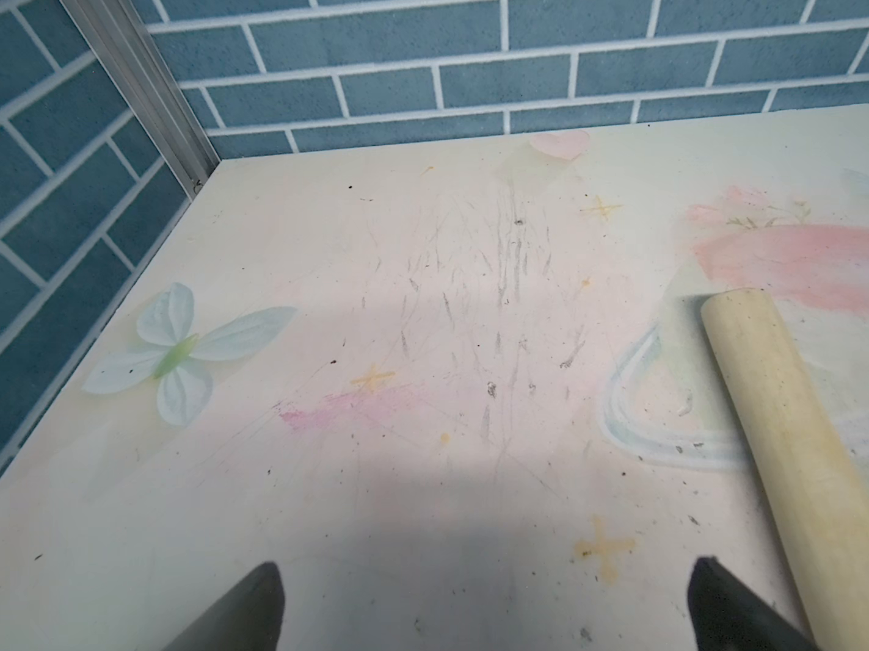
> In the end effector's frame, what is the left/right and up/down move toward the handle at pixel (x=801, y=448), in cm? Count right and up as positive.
(12.3, -2.1)
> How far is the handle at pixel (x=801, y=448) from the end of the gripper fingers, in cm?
13.9
